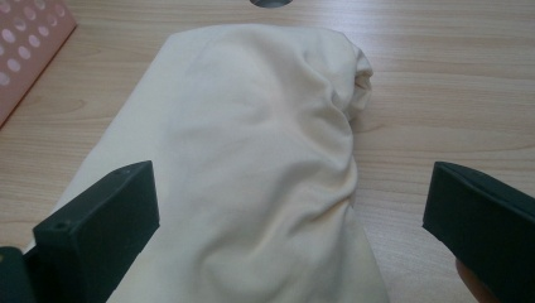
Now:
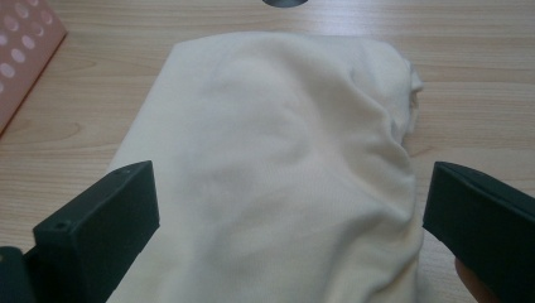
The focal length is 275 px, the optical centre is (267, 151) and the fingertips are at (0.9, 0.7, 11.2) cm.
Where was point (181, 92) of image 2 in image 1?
[170, 73]
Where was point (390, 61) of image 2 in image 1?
[340, 46]
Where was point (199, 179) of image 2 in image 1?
[179, 139]
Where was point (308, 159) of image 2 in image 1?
[266, 121]
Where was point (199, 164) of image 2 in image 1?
[180, 127]
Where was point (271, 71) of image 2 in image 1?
[244, 54]
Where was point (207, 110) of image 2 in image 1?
[190, 86]
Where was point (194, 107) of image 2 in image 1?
[180, 85]
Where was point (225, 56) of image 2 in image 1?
[209, 43]
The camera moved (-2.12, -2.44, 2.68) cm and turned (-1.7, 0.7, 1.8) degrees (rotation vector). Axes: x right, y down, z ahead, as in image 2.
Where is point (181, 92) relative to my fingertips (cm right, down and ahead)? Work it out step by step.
In image 1: (170, 73)
Lens distortion: small
With the camera's turn undone = (170, 73) rotated by (1.7, -0.7, -1.8) degrees = (163, 67)
Shift in y = 67 - 92 = -25 px
Pixels from centre = 67 - 151 = -84 px
Depth = (focal length × move down - pixels from centre × move ahead) / shift = (275 × (-2.44) - (-84) × 2.68) / (-25) = (-671 - (-225.12)) / (-25) = -445.88 / (-25) = 17.8 cm
Right of the camera = (x - centre x) × depth / focal length = (181 - 267) × 17.8 / 275 = -5.6 cm
Down from the camera = (y - centre y) × depth / focal length = (92 - 151) × 17.8 / 275 = -3.8 cm
From the fingertips = (right, down, depth) - fingertips = (-5.6, -3.8, 17.8) - (0.9, 0.7, 11.2) = (-6.5, -4.5, 6.6) cm
Between the fingers? no
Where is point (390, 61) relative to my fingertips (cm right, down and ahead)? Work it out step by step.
In image 1: (340, 46)
Lens distortion: small
With the camera's turn undone = (340, 46) rotated by (1.7, -0.7, -1.8) degrees = (334, 35)
Shift in x = 334 - 390 = -56 px
Pixels from centre = 334 - 267 = 67 px
Depth = (focal length × move right - pixels from centre × move ahead) / shift = (275 × (-2.12) - 67 × 2.68) / (-56) = (-583 - 179.56) / (-56) = -762.56 / (-56) = 13.6 cm
Right of the camera = (x - centre x) × depth / focal length = (390 - 267) × 13.6 / 275 = 6.1 cm
Down from the camera = (y - centre y) × depth / focal length = (61 - 151) × 13.6 / 275 = -4.5 cm
From the fingertips = (right, down, depth) - fingertips = (6.1, -4.5, 13.6) - (0.9, 0.7, 11.2) = (5.2, -5.2, 2.4) cm
Between the fingers? no
